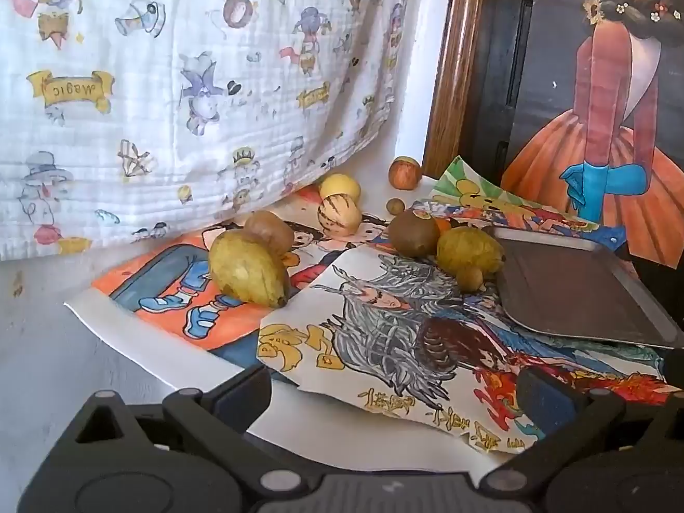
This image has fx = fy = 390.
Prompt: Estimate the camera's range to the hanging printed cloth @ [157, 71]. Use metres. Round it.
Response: 0.23 m

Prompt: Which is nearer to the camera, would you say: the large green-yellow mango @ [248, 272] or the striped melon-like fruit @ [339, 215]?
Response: the large green-yellow mango

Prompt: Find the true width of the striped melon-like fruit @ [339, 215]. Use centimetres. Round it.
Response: 5 cm

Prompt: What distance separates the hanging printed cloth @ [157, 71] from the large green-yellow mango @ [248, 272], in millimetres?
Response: 180 mm

